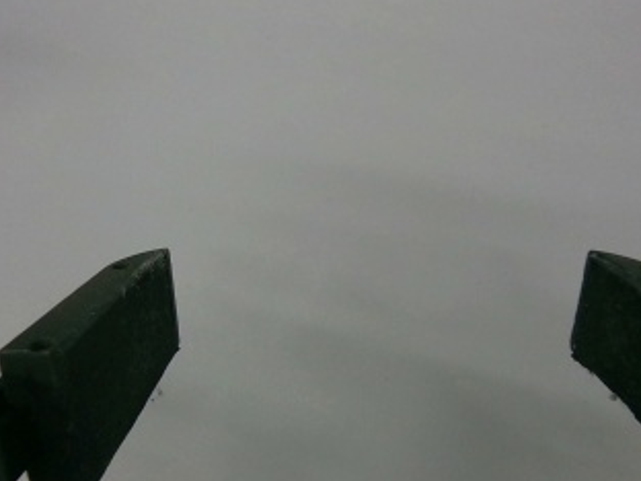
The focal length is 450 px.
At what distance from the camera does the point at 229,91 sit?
202 millimetres

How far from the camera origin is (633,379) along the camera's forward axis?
77 millimetres

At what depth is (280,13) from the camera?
24.1cm

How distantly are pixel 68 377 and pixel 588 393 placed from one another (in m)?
0.125

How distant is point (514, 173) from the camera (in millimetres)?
168

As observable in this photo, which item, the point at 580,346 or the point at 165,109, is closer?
the point at 580,346

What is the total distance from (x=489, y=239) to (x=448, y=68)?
9.8 cm

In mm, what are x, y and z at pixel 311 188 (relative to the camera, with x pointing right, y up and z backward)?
(-3, 20, -167)

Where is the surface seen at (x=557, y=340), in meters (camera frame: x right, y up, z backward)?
(0.070, -0.029, -0.130)

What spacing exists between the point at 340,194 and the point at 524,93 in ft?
0.334

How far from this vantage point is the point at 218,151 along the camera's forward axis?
18.0 centimetres

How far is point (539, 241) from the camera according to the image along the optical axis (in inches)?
5.89

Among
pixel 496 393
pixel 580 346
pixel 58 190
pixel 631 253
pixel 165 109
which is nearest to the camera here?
pixel 580 346

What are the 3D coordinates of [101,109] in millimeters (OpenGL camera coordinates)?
(-96, 57, -198)

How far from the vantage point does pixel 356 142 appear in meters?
0.180

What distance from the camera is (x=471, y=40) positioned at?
0.221 metres

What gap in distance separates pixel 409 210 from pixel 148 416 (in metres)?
0.105

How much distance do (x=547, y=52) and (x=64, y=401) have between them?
0.787 ft

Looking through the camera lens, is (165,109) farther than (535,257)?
Yes

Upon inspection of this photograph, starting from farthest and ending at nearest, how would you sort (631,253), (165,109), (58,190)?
(165,109) → (58,190) → (631,253)

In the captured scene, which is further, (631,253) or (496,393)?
(631,253)

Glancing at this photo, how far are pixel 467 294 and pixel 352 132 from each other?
8.3 cm

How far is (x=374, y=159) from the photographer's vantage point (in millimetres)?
175
